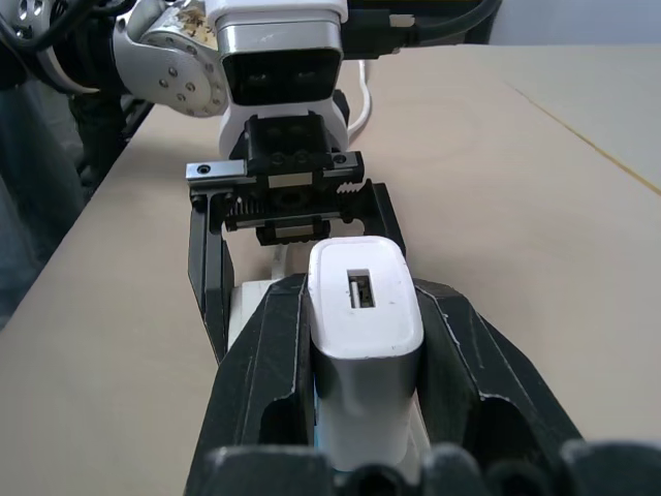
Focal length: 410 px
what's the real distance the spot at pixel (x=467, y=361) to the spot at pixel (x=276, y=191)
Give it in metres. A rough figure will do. Approximately 0.12 metres
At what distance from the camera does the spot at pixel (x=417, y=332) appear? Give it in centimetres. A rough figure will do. Approximately 8 centimetres
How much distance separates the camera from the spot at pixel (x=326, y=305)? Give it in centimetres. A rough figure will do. Approximately 8 centimetres
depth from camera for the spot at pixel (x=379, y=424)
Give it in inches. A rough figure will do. Approximately 3 inches
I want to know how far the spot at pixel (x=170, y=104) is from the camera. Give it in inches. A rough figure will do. Approximately 10 inches
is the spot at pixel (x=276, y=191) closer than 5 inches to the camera No
